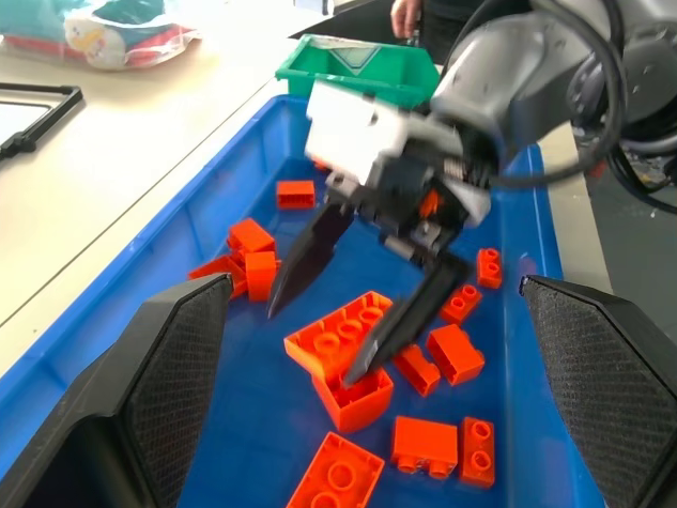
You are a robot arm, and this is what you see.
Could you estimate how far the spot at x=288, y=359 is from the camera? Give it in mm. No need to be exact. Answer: In this image, the depth of the spot at x=288, y=359 is roughly 236mm.
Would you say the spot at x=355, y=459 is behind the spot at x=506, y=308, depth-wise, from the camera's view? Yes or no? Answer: no
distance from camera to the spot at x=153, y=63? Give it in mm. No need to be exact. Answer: The distance between the camera and the spot at x=153, y=63 comes out to 517mm.
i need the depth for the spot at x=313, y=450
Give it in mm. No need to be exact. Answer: Measured from the camera, the spot at x=313, y=450 is 200mm away.
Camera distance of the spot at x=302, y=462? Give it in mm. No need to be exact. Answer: The distance between the lens and the spot at x=302, y=462 is 196mm.
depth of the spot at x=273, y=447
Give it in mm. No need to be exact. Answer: From where the picture was taken, the spot at x=273, y=447 is about 200mm away.
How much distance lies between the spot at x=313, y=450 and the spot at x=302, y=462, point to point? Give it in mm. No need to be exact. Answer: The spot at x=313, y=450 and the spot at x=302, y=462 sit about 8mm from each other.
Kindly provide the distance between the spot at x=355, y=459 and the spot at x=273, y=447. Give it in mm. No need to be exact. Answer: The estimated distance from the spot at x=273, y=447 to the spot at x=355, y=459 is 40mm.
